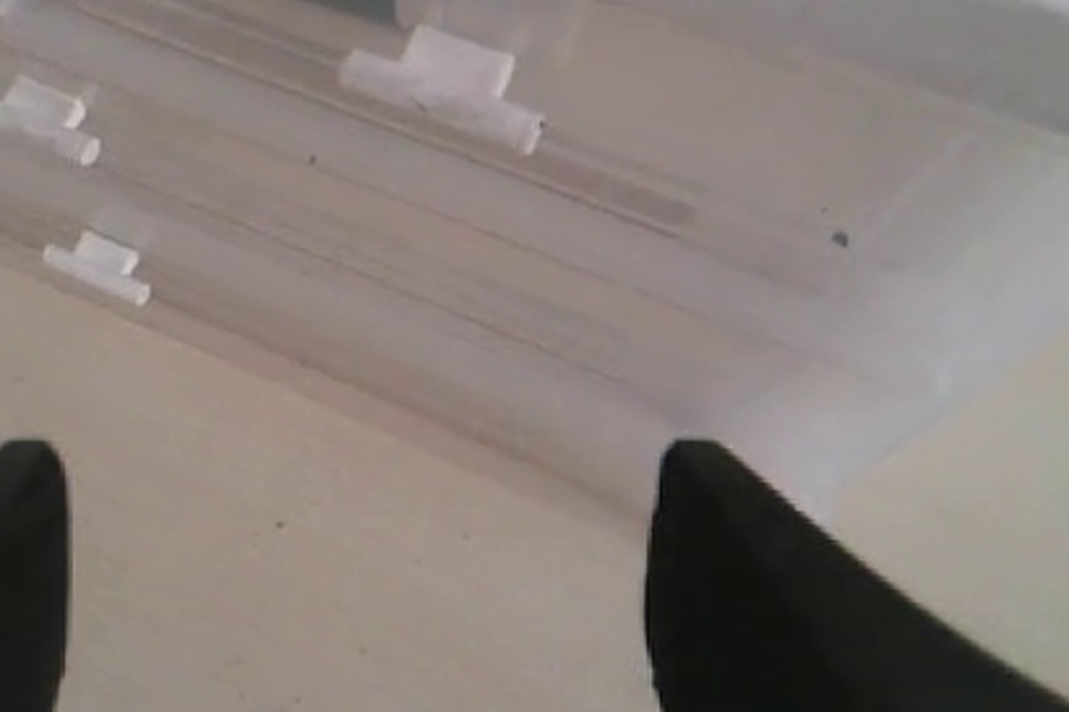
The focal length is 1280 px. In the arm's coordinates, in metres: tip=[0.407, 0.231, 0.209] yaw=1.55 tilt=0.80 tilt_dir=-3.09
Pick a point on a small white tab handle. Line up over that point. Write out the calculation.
Small white tab handle: pixel (449, 82)
Going straight down, the gripper lands at: (405, 694)
Offset right in the image ≈ 0.009 m
Offset up in the image ≈ 0.068 m
Image right, in the arm's axes = (cos(yaw), sin(yaw)) = (cos(1.55), sin(1.55)) = (0.021, 1.000)
Image up, in the arm's axes = (-sin(yaw), cos(yaw)) = (-1.000, 0.021)
Move = offset right × image right + offset up × image up = 0.009 × (0.021, 1.000) + 0.068 × (-1.000, 0.021) = (-0.068, 0.010) m
New position = tip + move = (0.407, 0.231) + (-0.068, 0.010) = (0.339, 0.241) m
Distance to move = √((-0.068)² + 0.010²) = 0.069 m
Lined up before the move (within 0.02 m)? 0.069 ≥ 0.02, so no
